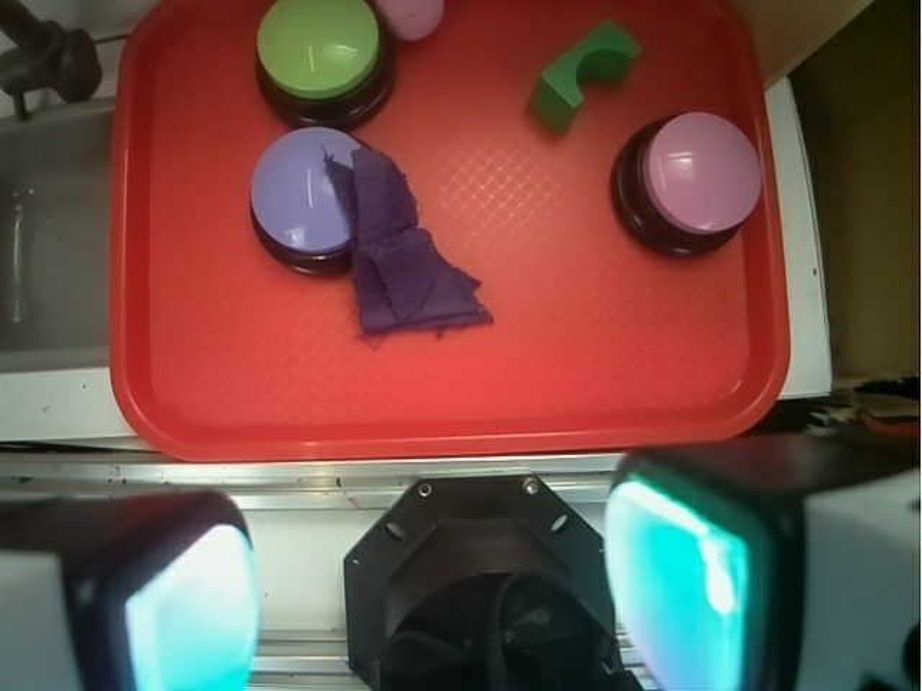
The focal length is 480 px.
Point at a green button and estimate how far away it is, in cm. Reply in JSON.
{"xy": [323, 53], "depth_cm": 27.0}
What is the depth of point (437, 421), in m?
0.290
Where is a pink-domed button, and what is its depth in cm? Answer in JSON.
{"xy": [693, 182], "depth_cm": 26.2}
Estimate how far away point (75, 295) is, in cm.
29.2
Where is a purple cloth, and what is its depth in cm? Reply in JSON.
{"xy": [404, 258], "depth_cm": 26.5}
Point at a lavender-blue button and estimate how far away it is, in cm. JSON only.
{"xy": [303, 196], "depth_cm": 26.3}
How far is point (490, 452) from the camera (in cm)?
28.3
